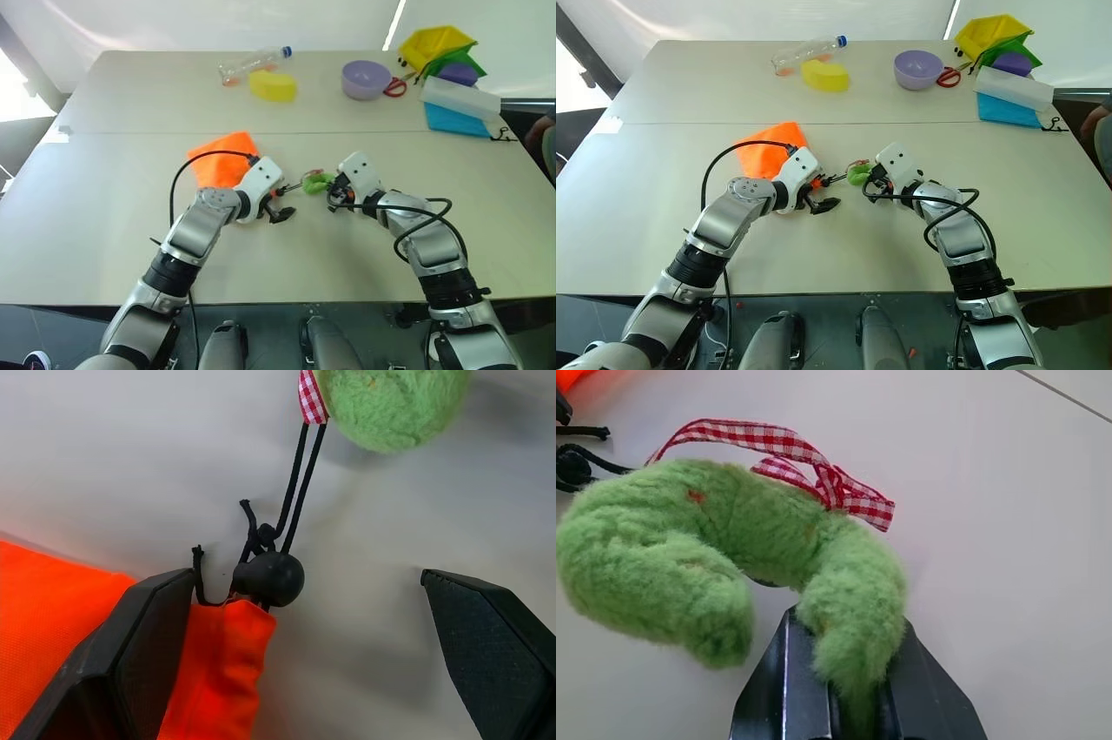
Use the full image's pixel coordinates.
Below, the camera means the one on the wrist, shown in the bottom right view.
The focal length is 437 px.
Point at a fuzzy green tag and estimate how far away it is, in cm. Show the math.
Position in the image: (722, 560)
Endpoints: (572, 500), (899, 645)
Size in the image = √((899 − 572)² + (645 − 500)²) = 358 px
True size ≈ 6.1 cm
Distance from the camera = focal length × true size ÷ size in the image = 437 × 6.1 ÷ 358 = 7.4 cm
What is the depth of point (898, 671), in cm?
6.6
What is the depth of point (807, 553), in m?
0.090
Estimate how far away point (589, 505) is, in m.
0.074
